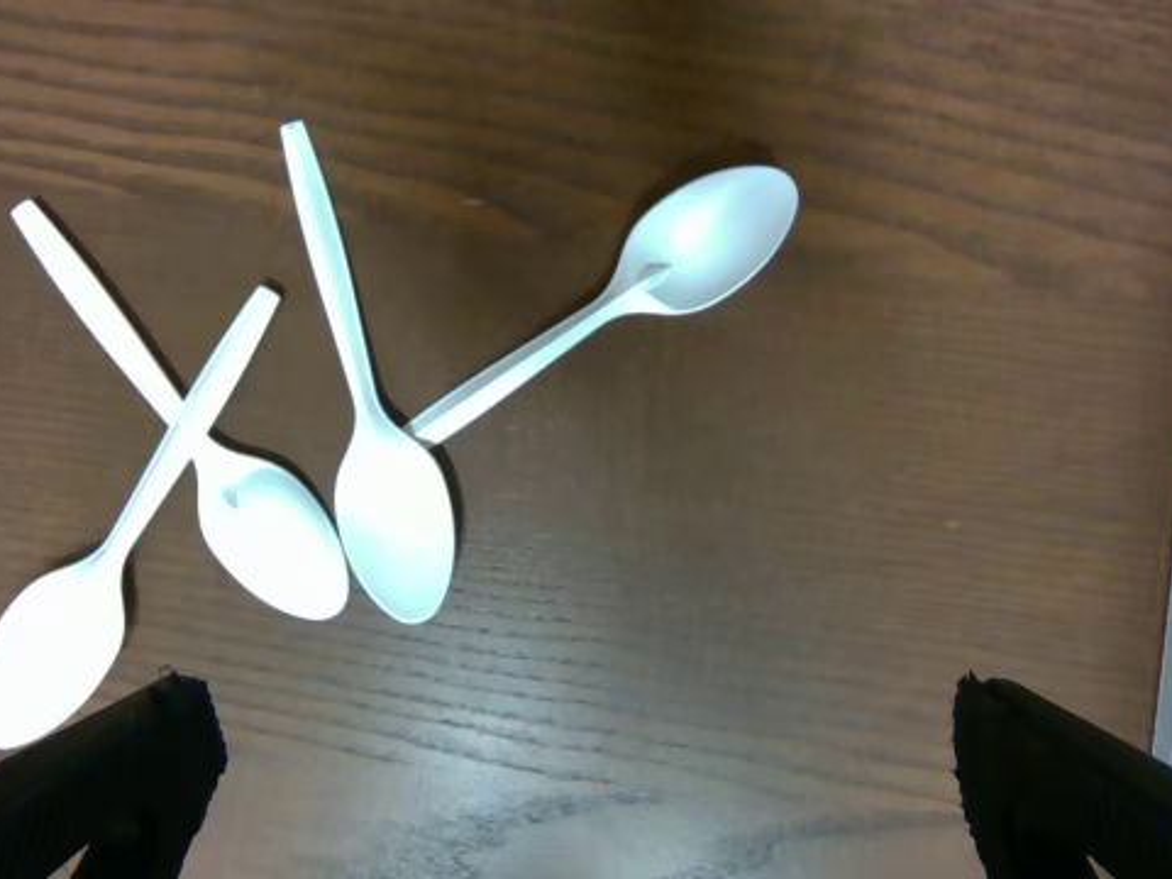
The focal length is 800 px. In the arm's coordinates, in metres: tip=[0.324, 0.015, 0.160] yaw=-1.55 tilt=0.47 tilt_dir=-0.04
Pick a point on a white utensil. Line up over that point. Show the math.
White utensil: at (389, 491)
Where the gripper would land: (561, 548)
Gap right in the picture ≈ -0.057 m
Gap up in the picture ≈ 0.018 m
Picture right, in the arm's axes = (cos(yaw), sin(yaw)) = (cos(-1.55), sin(-1.55)) = (0.021, -1.000)
Picture up, in the arm's axes = (-sin(yaw), cos(yaw)) = (1.000, 0.021)
Move = gap right · picture right + gap up · picture up = -0.057 · (0.021, -1.000) + 0.018 · (1.000, 0.021) = (0.017, 0.057) m
Target = tip + move = (0.324, 0.015) + (0.017, 0.057) = (0.341, 0.072) m
Length of the move = √(0.017² + 0.057²) = 0.059 m
Already lined up (within 0.02 m)? 0.059 ≥ 0.02, so no
